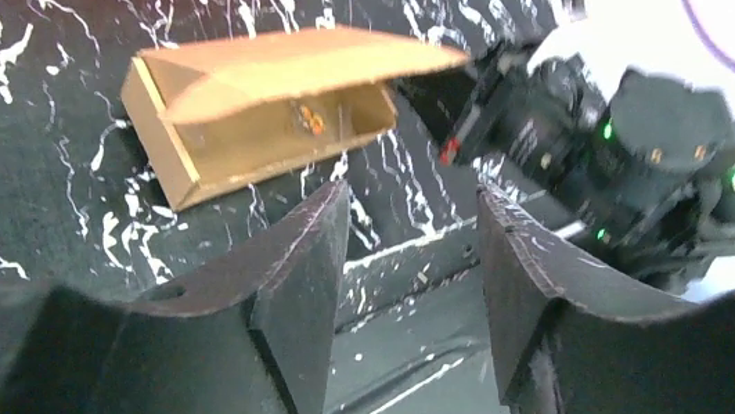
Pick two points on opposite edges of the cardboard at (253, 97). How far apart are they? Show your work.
Actual size ≈ 20.0 cm
Opposite edges: (140, 138), (417, 40)
Size in the image = sqrt((417 - 140)^2 + (138 - 40)^2) = 294 px
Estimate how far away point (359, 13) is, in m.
0.56
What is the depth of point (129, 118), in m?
0.39
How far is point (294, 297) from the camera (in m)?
0.09
